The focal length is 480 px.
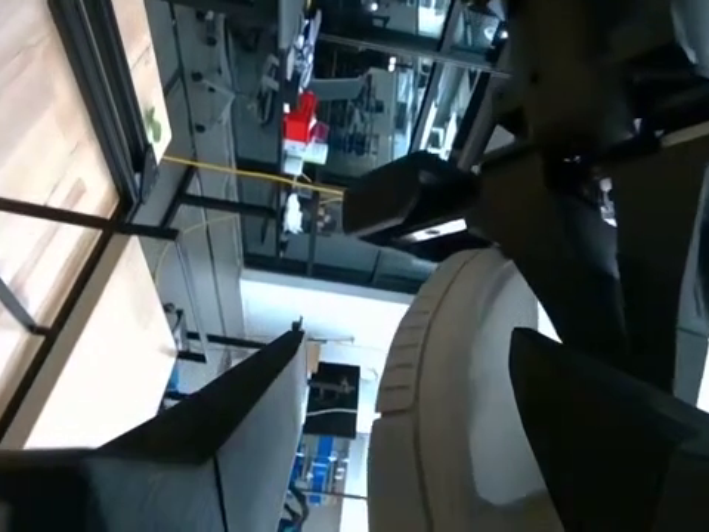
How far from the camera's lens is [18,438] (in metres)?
0.256

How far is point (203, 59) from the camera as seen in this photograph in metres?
3.510

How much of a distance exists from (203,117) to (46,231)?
3507 millimetres

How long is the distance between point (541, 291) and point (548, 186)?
1.25 inches

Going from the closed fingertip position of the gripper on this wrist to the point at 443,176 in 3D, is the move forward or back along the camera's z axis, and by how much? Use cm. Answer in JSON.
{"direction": "forward", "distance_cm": 7.6}

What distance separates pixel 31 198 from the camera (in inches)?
18.20

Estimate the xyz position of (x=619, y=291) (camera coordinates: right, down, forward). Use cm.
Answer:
(7.6, 0.7, 13.3)

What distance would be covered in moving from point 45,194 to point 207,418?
515 mm

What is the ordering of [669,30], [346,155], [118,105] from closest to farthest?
1. [669,30]
2. [118,105]
3. [346,155]

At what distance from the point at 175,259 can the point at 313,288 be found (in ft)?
5.569

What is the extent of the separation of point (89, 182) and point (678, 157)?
59.6cm

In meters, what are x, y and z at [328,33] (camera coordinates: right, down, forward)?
(-0.203, -1.859, 3.812)

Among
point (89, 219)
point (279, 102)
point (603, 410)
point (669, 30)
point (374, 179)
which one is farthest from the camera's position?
point (279, 102)

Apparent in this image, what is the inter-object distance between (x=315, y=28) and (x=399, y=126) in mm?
1684

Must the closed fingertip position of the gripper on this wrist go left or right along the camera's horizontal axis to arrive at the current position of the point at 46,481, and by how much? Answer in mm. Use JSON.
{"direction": "left", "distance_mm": 37}

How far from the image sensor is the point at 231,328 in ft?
17.137

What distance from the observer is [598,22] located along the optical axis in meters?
0.135

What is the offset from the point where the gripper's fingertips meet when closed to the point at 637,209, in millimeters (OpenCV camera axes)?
(62, -34, 16)

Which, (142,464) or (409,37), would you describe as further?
(409,37)

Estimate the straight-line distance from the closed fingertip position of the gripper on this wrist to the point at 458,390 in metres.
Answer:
0.015

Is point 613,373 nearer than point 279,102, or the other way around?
point 613,373

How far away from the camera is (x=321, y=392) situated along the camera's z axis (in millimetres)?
3382

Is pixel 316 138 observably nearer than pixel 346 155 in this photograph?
Yes

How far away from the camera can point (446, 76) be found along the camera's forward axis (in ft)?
13.394

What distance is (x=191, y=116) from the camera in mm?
3501

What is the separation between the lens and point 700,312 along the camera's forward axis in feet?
0.394

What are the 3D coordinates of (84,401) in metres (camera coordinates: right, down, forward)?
(-0.174, 0.088, 0.312)
